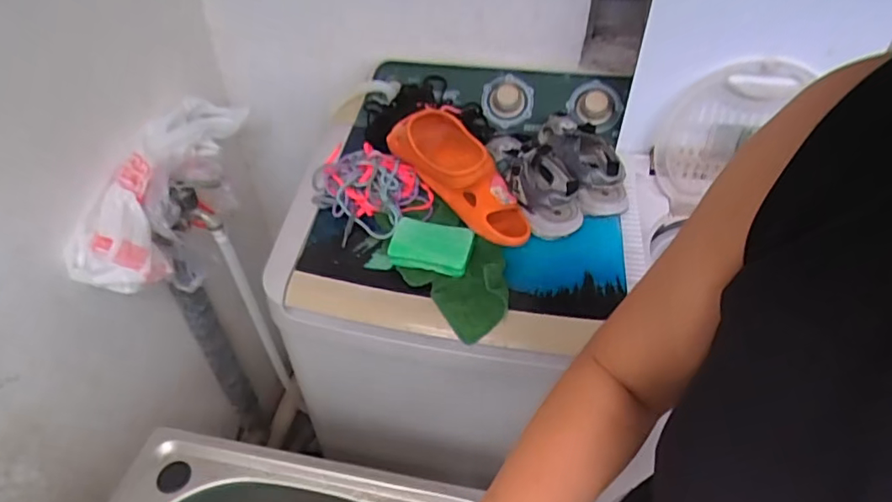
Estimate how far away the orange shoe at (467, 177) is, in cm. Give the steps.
Edge pixels: (404, 117), (529, 239)
Real size across the view ≈ 22.1 cm
Size in the image = √((529 - 404)² + (239 - 117)²) = 175 px
Focal length ≈ 560 px
Depth = focal length · real size / size in the image = 560 · 22.1 / 175 = 70.7 cm
